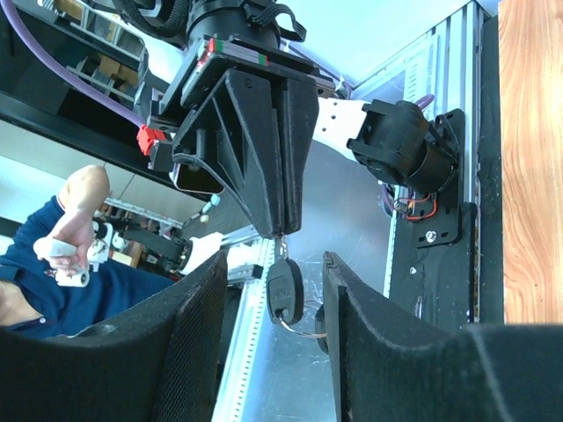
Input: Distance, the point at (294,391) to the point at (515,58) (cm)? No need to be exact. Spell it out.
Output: Fifty-eight centimetres.
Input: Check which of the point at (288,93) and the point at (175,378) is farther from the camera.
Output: The point at (288,93).
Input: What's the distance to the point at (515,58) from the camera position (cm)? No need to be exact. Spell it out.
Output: Forty-eight centimetres.
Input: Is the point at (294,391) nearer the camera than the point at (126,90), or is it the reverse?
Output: The point at (294,391).
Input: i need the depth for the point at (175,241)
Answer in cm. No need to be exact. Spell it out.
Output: One hundred ten centimetres.
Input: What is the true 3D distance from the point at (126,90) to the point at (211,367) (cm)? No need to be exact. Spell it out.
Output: Five hundred two centimetres.
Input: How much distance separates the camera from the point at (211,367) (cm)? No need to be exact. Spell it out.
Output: Twelve centimetres.
